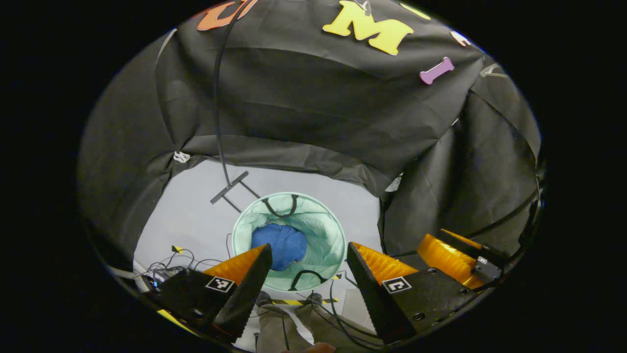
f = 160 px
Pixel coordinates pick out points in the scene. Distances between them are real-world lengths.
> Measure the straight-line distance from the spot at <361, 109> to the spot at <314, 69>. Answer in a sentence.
It comes to 11.3 inches.
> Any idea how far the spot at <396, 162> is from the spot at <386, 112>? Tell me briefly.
Close to 15.1 inches.
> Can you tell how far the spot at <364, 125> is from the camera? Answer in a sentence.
Its depth is about 26.9 inches.
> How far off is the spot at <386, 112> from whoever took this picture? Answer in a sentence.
It's about 23.7 inches away.
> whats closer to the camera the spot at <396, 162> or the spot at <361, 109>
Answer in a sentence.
The spot at <361, 109> is closer to the camera.
